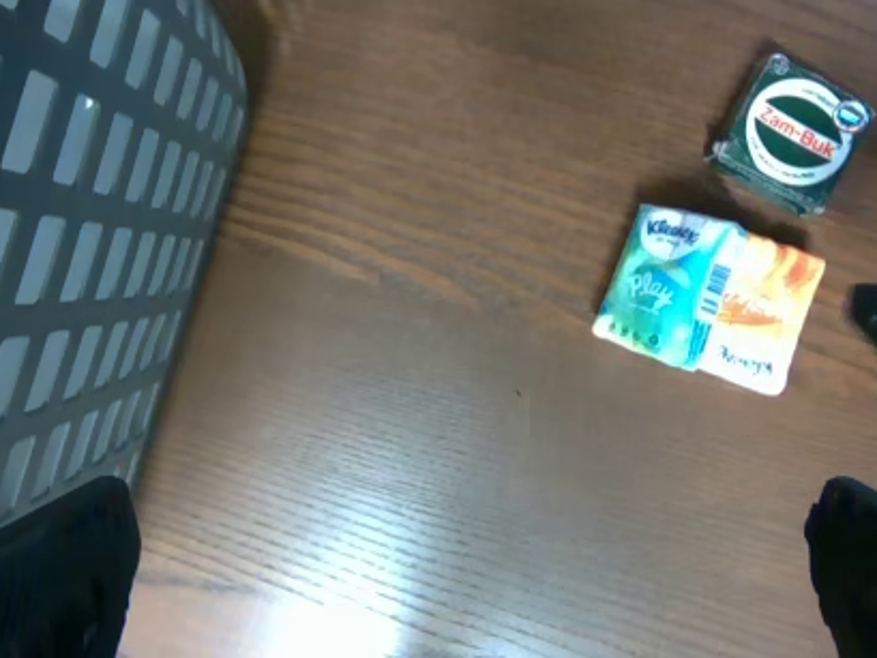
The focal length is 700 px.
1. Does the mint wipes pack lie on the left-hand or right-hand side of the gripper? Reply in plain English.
That's right.
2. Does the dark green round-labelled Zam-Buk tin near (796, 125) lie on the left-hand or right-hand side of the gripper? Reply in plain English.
That's right.
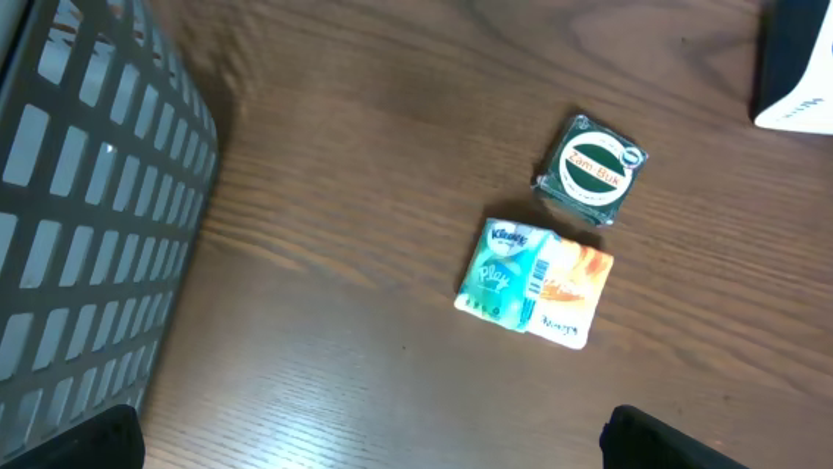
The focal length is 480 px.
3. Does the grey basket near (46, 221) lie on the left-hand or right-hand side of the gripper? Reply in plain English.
That's left.
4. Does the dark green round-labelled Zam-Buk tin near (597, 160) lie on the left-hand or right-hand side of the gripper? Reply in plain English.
That's right.
